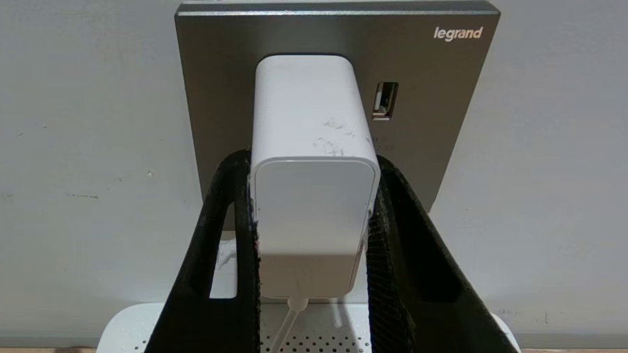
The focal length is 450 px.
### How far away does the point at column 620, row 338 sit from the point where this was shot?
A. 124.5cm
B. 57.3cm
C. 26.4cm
C

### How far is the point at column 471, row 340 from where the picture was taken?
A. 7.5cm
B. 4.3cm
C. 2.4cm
A

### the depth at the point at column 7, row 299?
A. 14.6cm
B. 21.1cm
B

